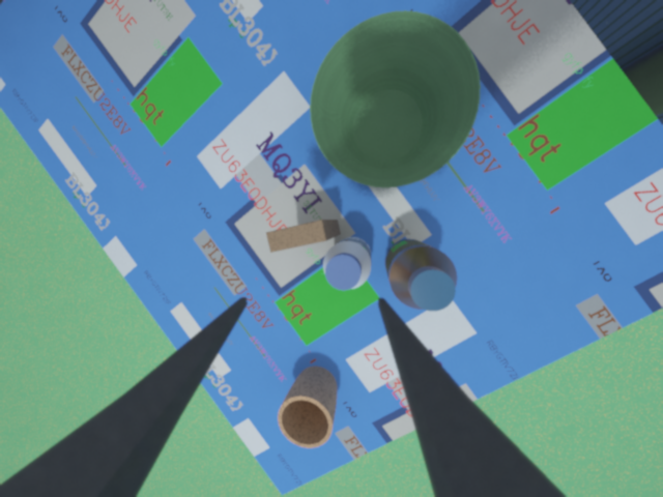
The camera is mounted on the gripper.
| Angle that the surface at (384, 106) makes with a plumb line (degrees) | 90 |
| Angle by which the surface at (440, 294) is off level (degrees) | 0 |
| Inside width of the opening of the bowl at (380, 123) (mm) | 146 |
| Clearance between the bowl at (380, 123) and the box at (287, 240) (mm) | 43 |
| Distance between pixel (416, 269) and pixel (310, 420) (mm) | 245 |
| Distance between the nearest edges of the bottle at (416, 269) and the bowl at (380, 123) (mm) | 55 |
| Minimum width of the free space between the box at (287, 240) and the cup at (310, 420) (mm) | 162 |
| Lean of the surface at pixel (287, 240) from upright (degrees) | 90 |
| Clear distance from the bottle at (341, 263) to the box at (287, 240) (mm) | 7 |
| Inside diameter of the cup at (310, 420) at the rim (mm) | 53 |
